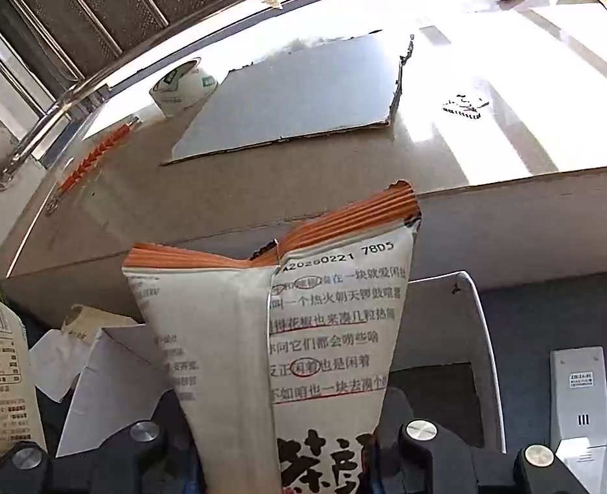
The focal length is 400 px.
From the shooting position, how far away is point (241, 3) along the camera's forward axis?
555 millimetres

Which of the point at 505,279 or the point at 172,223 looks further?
the point at 172,223

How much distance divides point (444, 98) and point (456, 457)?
0.991 ft

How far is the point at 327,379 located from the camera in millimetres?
79

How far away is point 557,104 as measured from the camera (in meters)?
0.247

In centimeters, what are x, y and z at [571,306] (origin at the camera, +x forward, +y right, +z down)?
(27.0, 22.0, 4.7)

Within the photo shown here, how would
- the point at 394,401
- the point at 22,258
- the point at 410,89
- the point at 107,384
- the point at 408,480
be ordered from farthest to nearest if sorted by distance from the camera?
the point at 22,258, the point at 410,89, the point at 107,384, the point at 394,401, the point at 408,480

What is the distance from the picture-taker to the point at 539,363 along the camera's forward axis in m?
0.257

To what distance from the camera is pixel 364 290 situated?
0.085 meters

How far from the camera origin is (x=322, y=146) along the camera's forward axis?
1.086ft

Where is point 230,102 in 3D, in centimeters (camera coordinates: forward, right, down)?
(46.9, -8.9, -18.0)

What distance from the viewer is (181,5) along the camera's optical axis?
0.578 meters

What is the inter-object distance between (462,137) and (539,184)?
71 millimetres

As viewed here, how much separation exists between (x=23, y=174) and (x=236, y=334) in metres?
0.831

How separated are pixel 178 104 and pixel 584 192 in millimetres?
508

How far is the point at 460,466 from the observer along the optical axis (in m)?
0.065

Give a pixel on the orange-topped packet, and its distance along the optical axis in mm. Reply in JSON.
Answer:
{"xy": [286, 364], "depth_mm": 80}

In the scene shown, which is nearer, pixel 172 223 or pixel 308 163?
pixel 308 163
